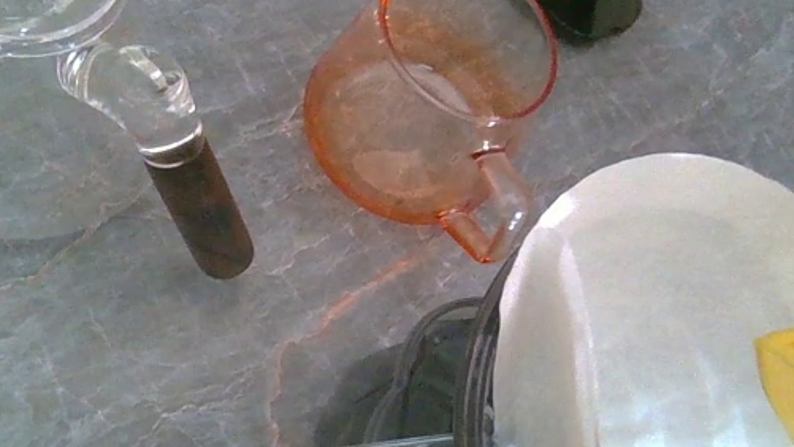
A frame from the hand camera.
Query: To push the brown-tipped handle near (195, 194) closer to the white paper coffee filter, which way in the camera image should the gripper shove it, right or left?
Result: right
Query: With left and right reversed by mistake, which of the white paper coffee filter or the brown-tipped handle would be picked as 'the one on the right'?
Result: the brown-tipped handle
Query: If a gradient fades the image to black at its top edge, which of the white paper coffee filter or the brown-tipped handle would be dimmed more?
Result: the brown-tipped handle
